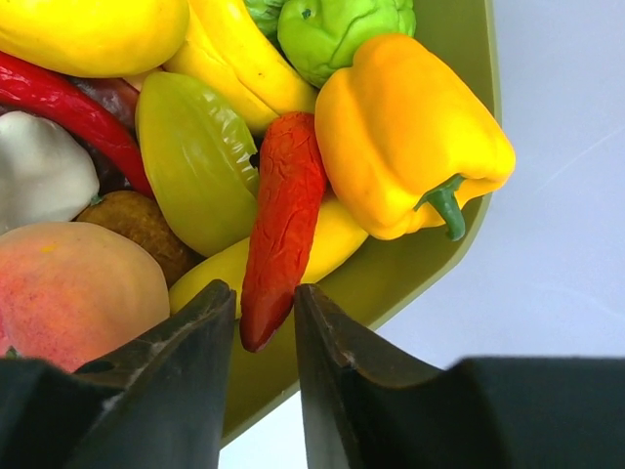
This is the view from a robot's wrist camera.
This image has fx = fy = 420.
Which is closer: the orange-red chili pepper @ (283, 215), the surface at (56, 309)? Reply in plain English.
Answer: Comparing the orange-red chili pepper @ (283, 215) with the surface at (56, 309), the nearer to the camera is the surface at (56, 309).
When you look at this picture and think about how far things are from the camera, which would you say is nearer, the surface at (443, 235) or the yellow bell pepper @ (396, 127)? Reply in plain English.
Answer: Comparing how far the surface at (443, 235) and the yellow bell pepper @ (396, 127) are from the camera, the nearer is the yellow bell pepper @ (396, 127).
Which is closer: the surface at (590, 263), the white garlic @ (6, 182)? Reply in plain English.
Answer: Of the surface at (590, 263) and the white garlic @ (6, 182), nearest the camera position is the white garlic @ (6, 182).
